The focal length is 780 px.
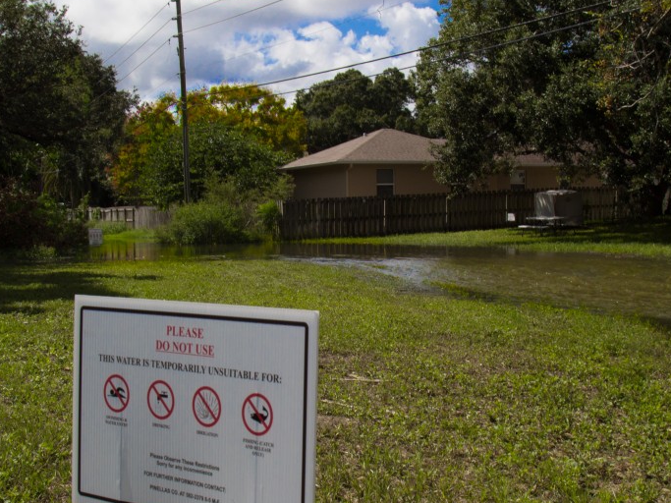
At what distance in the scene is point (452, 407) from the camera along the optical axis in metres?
5.55

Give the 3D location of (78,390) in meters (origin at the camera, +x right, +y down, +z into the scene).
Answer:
(-0.89, 0.48, 2.70)

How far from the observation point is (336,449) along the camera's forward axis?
4.67 metres

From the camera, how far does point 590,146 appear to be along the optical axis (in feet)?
87.8

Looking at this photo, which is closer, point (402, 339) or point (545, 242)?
point (402, 339)

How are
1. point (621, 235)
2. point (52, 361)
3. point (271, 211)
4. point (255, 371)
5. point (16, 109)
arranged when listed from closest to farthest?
point (255, 371) < point (52, 361) < point (16, 109) < point (621, 235) < point (271, 211)

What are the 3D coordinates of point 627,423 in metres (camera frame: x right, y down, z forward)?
(1.95, 1.15, 5.20)

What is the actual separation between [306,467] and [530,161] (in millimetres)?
36671

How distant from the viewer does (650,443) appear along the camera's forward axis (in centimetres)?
483

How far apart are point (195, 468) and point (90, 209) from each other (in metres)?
49.3

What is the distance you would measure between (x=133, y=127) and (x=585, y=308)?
41340 mm

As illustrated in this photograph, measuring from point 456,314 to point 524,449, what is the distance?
4.90 m

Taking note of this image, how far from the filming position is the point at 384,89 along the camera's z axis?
6833 cm

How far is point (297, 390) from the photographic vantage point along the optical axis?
90.2 inches

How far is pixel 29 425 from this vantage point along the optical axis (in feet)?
16.1

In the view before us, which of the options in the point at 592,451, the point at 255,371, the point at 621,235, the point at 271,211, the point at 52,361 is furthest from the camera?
the point at 271,211

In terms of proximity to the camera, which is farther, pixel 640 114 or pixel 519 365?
pixel 640 114

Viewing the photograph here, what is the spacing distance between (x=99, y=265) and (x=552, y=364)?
12900 mm

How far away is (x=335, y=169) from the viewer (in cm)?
3545

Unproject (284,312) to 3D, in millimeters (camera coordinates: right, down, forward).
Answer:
(-152, 182, 2316)

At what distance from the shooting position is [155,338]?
8.30 ft

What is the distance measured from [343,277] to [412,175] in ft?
71.0

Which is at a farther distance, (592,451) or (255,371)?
(592,451)
